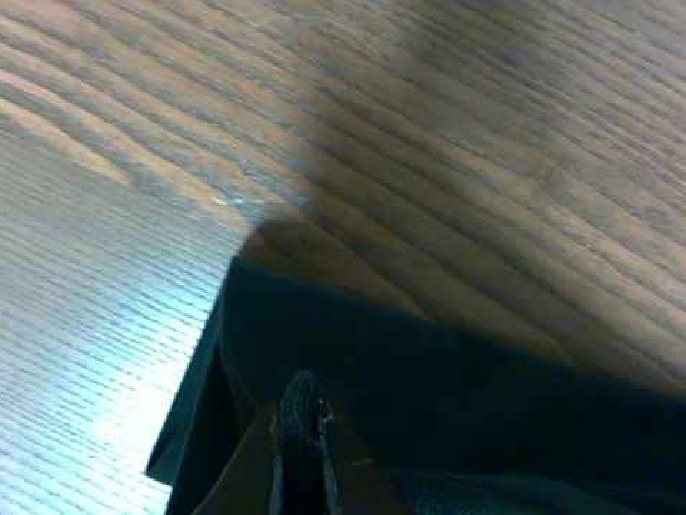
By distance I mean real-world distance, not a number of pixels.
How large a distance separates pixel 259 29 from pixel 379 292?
116 mm

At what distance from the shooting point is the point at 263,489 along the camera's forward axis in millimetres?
59

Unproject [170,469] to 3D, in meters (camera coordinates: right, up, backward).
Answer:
(-0.074, -0.092, -0.193)

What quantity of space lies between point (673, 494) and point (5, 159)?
1.027ft

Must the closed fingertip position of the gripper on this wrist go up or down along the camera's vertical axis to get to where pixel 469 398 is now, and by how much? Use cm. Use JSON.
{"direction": "down", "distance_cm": 2.5}

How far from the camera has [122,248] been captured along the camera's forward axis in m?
0.183

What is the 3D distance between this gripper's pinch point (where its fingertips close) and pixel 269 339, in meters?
0.097

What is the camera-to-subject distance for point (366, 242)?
0.193 metres

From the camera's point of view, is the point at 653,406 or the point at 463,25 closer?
the point at 463,25

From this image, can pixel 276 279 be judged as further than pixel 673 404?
No

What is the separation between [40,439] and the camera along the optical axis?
0.187 meters

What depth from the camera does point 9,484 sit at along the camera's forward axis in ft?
0.614

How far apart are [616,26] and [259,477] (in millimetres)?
216

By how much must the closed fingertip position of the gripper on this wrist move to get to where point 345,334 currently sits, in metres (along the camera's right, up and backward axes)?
(0.010, 0.002, -0.098)

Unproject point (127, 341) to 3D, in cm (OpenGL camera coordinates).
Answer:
(-9.0, -3.5, -18.7)

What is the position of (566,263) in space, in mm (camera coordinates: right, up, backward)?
(92, -3, -201)

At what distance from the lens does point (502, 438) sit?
0.203 metres

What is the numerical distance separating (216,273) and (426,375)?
0.318 ft

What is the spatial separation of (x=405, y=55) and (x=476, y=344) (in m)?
0.121

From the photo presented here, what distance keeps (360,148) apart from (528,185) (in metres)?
0.070

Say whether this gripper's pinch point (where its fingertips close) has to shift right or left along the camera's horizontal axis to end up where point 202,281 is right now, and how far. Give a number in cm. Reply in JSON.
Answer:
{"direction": "left", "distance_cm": 4.9}

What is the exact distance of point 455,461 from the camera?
20.3 cm

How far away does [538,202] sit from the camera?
19.8 cm

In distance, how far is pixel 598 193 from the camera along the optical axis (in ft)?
0.655
